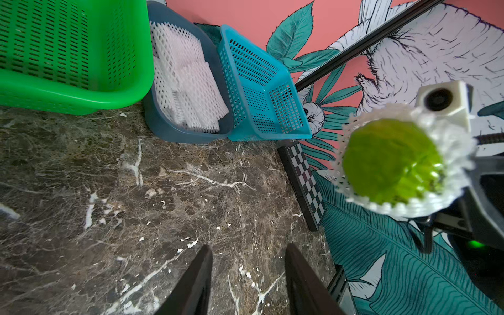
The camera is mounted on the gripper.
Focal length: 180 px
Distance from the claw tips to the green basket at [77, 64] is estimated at 12.7 inches.
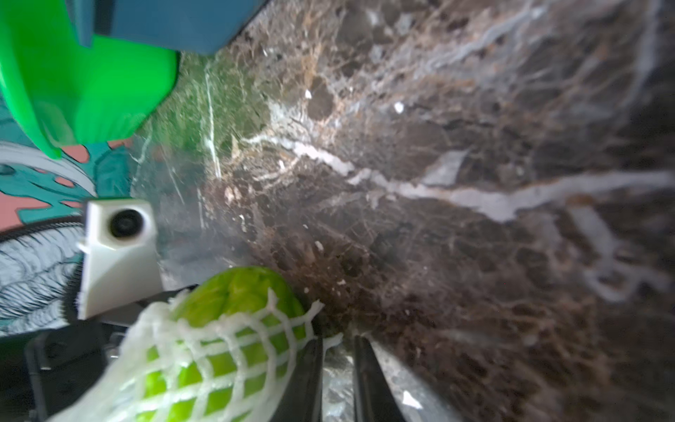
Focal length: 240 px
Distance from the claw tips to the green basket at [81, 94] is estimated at 9.7 inches.
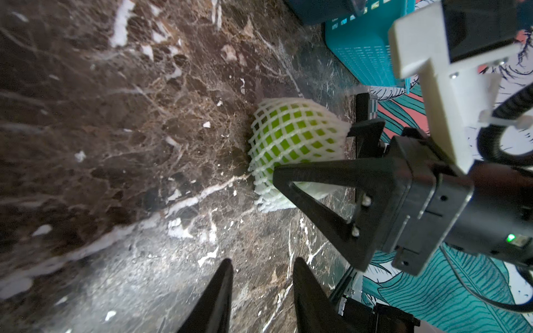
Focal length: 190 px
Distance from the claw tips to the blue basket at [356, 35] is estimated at 11.8 inches.
